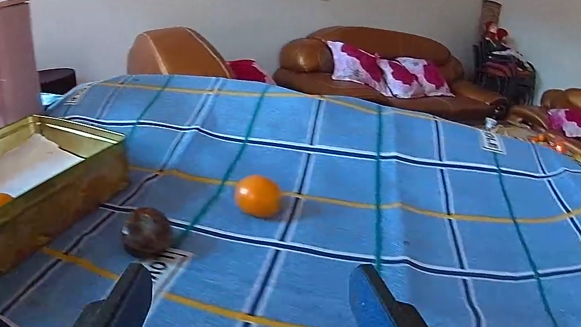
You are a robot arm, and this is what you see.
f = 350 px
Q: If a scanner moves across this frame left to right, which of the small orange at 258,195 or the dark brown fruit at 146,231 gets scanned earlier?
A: the dark brown fruit
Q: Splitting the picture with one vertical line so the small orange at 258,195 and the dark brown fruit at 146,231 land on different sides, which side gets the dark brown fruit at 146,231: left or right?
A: left
